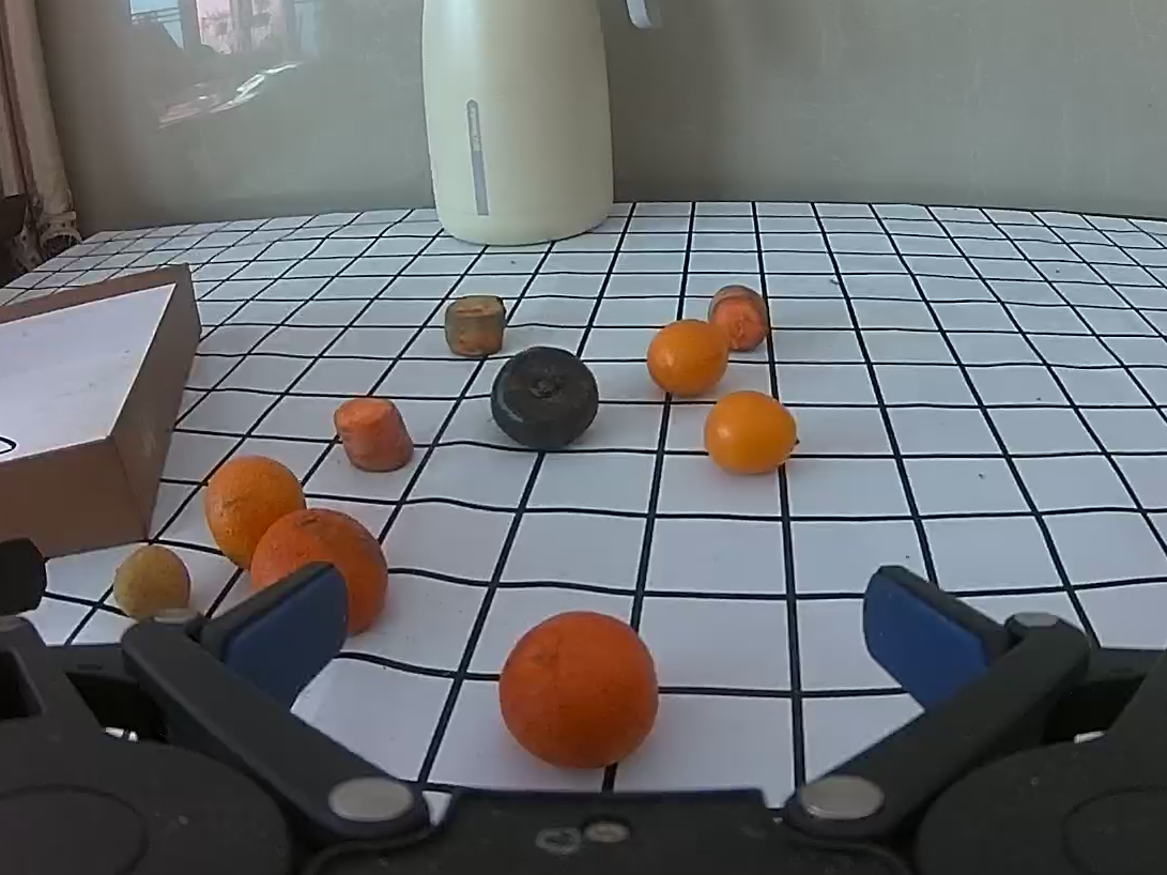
**If this photo were flipped top-to-bottom, which side of the carrot stub would the lone orange at pixel <578, 690> be on: right or left?**
Right.

**Is the pixel column number of the carrot stub higher than that of the image's centre column?**
No.

**If this photo were printed on thin paper and viewed through the back against a light, would the cream jug appear to the right or left of the small yellowish fruit at pixel <150, 583>?**
Left.

**Would the lone orange at pixel <578, 690> need a longer hook than the carrot stub to pull it in to the camera?**
No.

**Suppose the wrist-camera picture is spun 180 degrees. Of the cream jug or the carrot stub, which ends up closer to the image's top?**
The carrot stub.

**If the image were flipped left-to-right, on which side of the small yellowish fruit at pixel <150, 583> would the lone orange at pixel <578, 690> be, left or right?**
Left.

